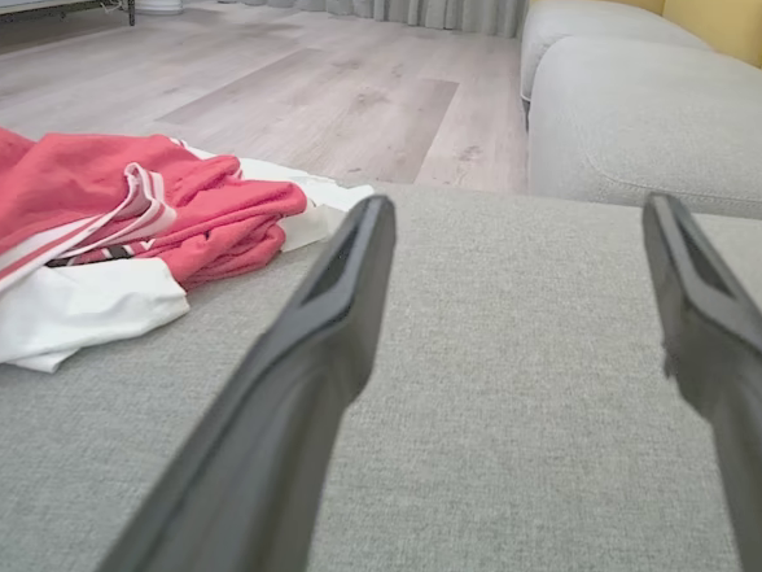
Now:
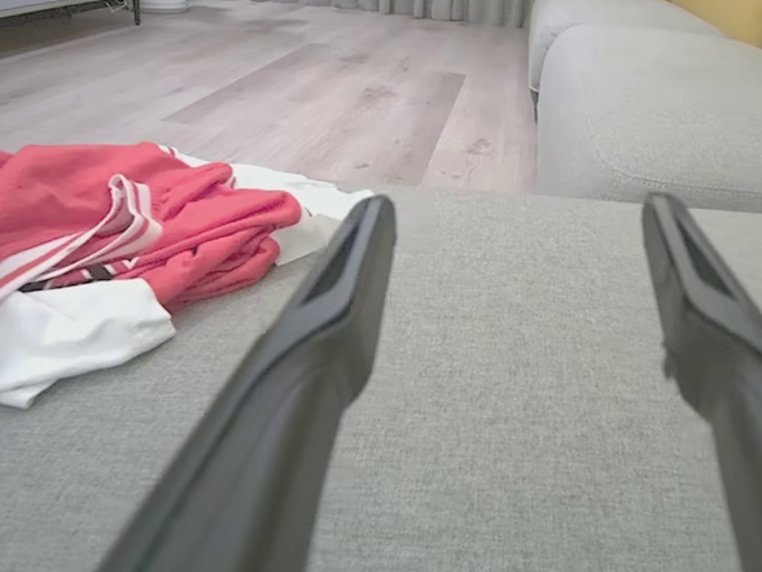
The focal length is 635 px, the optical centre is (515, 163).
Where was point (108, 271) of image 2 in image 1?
[126, 251]
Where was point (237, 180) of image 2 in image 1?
[244, 172]
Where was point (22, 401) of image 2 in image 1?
[48, 366]
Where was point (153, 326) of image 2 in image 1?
[170, 301]
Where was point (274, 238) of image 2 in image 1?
[280, 225]
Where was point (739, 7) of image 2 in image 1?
[728, 22]
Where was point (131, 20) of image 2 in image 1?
[126, 20]
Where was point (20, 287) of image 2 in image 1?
[46, 262]
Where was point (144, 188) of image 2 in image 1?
[158, 177]
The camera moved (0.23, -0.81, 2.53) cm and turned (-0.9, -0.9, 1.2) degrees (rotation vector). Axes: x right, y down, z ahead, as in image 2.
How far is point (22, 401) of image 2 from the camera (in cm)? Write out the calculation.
Same point in image 1: (48, 366)
Lens distortion: too large to triangulate
Depth ≈ 24.7 cm
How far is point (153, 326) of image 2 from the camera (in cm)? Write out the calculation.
Same point in image 1: (170, 301)
Lens distortion: small
With the camera's turn undone = (170, 301) rotated by (0.9, 0.9, -1.2) degrees = (187, 296)
Disparity in x = 187 - 153 = 34 px
Pixels from centre = 187 - 515 = -328 px
Depth = (focal length * move right - pixels from centre * move ahead) / disparity = (635 * 0.23 - (-328) * 2.53) / 34 = (146.05 - (-829.84)) / 34 = 975.89 / 34 = 28.7 cm
